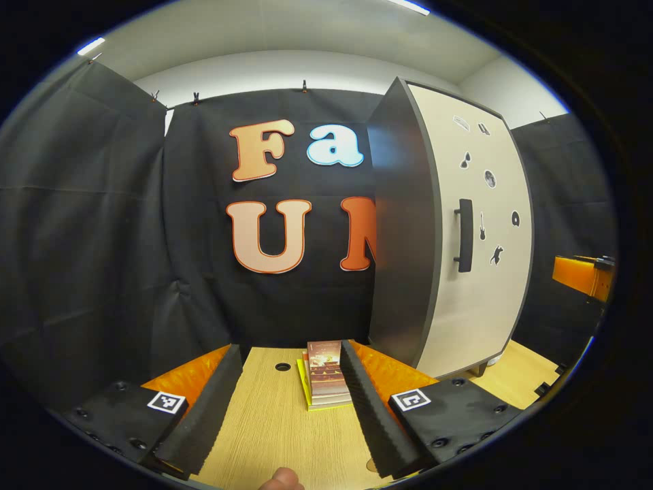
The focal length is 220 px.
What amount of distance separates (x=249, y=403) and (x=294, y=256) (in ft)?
2.025

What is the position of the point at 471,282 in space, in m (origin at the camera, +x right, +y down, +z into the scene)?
(0.302, 0.082, 0.374)

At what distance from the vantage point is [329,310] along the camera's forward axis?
862 millimetres

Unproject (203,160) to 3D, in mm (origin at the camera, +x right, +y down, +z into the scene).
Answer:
(-501, -408, 752)

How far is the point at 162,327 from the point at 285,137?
99.8cm

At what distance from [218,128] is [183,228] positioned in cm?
52.1

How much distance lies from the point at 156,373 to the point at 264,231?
787mm

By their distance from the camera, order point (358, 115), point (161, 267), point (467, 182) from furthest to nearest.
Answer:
point (358, 115) → point (161, 267) → point (467, 182)

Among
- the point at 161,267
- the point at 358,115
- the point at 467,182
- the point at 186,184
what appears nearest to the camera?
the point at 467,182

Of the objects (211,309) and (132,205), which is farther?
(211,309)

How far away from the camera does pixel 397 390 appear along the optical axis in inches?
3.11

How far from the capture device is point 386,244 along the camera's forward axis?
0.621m

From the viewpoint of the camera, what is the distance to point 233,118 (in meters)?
0.760

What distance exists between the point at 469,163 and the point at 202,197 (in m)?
0.897

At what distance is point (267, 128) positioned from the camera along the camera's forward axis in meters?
0.792

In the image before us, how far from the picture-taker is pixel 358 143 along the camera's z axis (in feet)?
2.807

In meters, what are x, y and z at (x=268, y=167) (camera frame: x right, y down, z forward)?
(-0.221, -0.350, 0.802)

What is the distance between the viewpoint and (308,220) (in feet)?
2.730

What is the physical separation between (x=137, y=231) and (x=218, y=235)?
32.9 centimetres

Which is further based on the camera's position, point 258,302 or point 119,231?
point 258,302

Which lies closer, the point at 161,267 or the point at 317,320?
the point at 161,267

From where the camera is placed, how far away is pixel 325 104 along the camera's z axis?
2.730 ft

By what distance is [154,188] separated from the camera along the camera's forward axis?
0.614m
